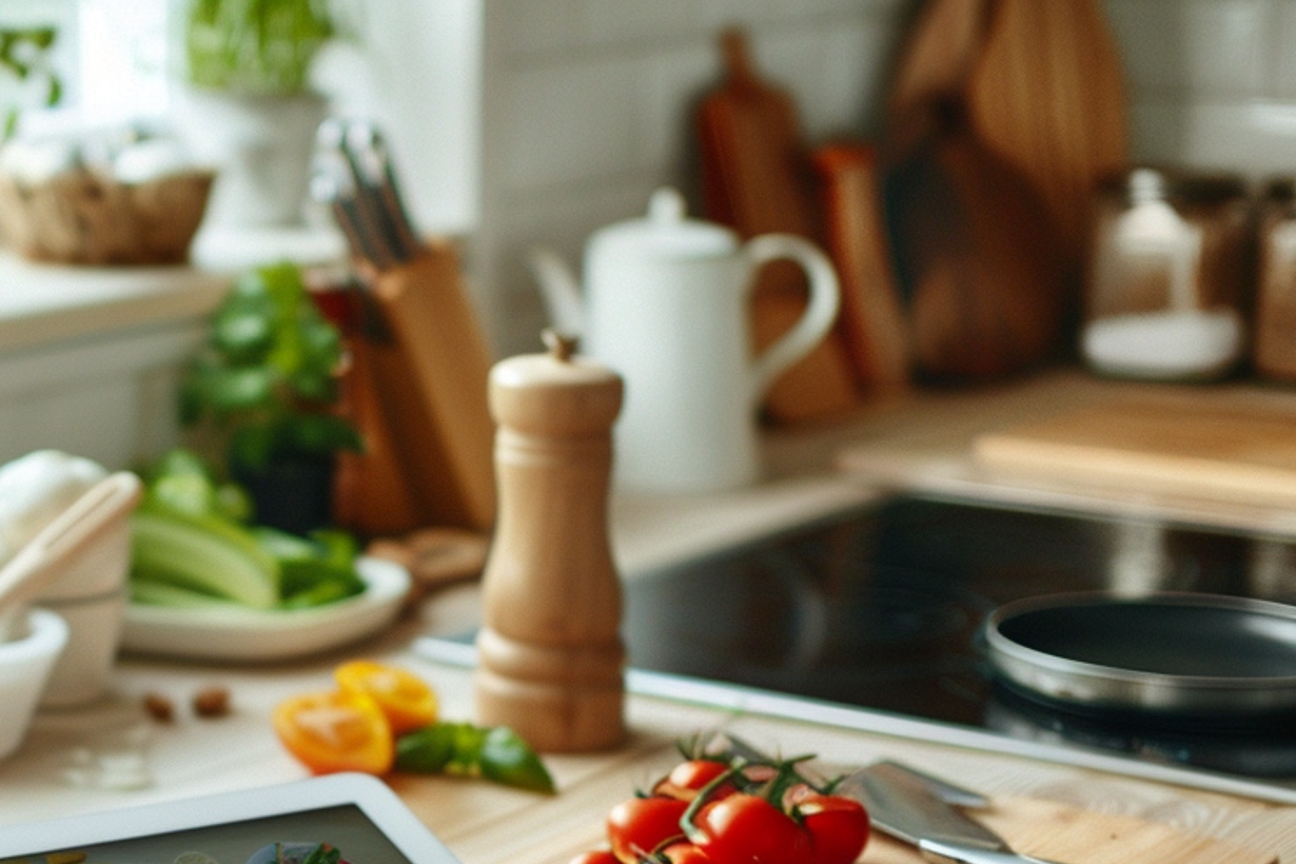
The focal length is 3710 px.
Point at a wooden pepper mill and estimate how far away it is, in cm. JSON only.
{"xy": [553, 556], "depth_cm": 147.7}
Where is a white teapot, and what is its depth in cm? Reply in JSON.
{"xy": [683, 338], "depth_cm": 194.3}
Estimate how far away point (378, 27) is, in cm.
200.0
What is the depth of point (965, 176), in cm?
222.7
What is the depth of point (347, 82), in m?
2.027
